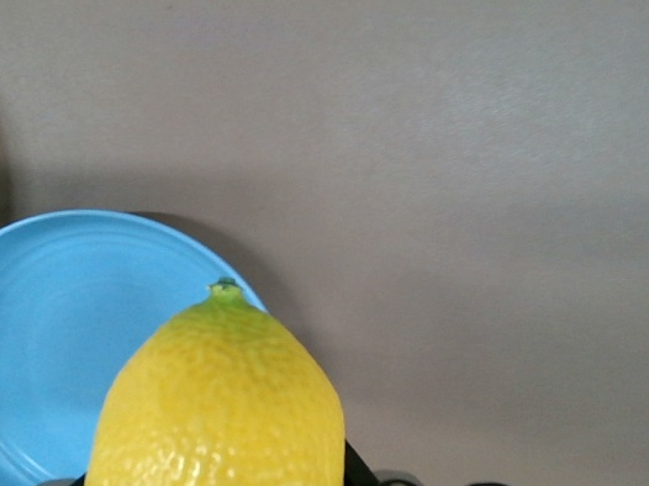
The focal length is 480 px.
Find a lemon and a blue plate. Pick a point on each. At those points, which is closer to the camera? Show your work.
Lemon: at (219, 447), depth ≈ 9.7 cm
Blue plate: at (37, 317), depth ≈ 25.3 cm
Compare the depths: 9.7 < 25.3
Answer: lemon
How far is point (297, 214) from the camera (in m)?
0.247
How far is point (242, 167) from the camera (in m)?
0.243
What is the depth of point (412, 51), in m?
0.229
